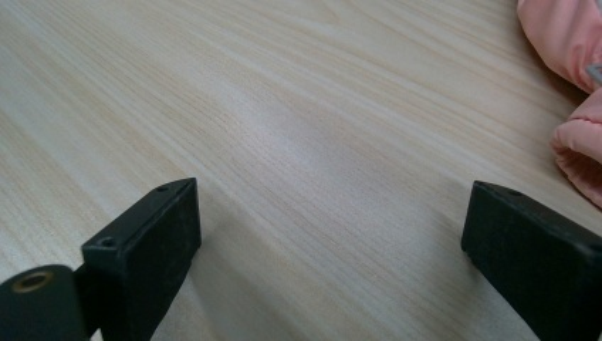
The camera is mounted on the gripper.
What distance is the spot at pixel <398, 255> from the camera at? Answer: 9.9 centimetres.
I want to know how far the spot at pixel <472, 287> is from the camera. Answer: 9.4 centimetres.
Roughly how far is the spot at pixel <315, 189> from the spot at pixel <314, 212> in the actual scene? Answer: 0.9 centimetres.
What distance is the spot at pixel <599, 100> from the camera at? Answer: 9.3 centimetres.
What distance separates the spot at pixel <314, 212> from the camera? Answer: 10.6 centimetres.
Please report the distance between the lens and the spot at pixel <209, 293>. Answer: 9.4 centimetres.
